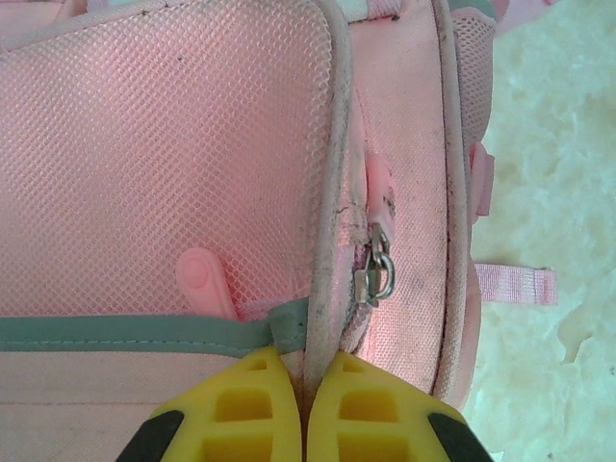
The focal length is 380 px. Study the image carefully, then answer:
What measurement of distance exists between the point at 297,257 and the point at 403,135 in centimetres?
5.3

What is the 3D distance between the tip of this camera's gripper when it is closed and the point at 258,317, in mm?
19

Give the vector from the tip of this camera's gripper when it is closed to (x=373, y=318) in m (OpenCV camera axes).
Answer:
(0.018, -0.012, 0.006)

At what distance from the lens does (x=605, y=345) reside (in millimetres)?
282

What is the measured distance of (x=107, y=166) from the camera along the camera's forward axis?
0.358 ft

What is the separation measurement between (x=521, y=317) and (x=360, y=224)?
23.9 centimetres

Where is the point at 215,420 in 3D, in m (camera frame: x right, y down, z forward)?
(-0.015, 0.032, 0.064)

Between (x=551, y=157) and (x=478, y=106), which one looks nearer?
(x=478, y=106)

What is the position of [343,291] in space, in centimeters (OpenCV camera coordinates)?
(0.9, 1.2, 8.1)

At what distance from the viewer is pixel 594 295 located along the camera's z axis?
0.286 metres

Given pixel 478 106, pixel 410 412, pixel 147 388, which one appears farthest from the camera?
pixel 478 106

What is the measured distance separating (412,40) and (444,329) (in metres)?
0.087

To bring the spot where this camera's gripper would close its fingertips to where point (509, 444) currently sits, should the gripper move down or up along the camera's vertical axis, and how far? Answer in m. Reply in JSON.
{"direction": "down", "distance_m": 0.107}

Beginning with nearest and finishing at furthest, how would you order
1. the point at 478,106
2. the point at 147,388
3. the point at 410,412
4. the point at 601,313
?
the point at 410,412, the point at 147,388, the point at 478,106, the point at 601,313

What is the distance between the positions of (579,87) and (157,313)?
374 millimetres

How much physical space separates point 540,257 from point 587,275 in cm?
4.5

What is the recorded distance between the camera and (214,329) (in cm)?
9.5

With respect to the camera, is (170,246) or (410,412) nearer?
(410,412)

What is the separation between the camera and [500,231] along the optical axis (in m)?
0.273

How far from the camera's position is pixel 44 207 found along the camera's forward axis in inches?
4.42

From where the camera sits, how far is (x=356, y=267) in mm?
86

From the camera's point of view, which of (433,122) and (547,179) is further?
(547,179)

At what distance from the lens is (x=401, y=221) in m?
0.107

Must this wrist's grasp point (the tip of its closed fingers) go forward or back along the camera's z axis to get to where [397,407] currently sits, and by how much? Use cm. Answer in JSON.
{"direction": "back", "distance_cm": 2.7}

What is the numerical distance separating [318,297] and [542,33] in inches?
14.03

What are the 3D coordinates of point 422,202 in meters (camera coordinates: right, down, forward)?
(0.035, -0.009, 0.111)

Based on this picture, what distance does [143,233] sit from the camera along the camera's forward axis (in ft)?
0.351
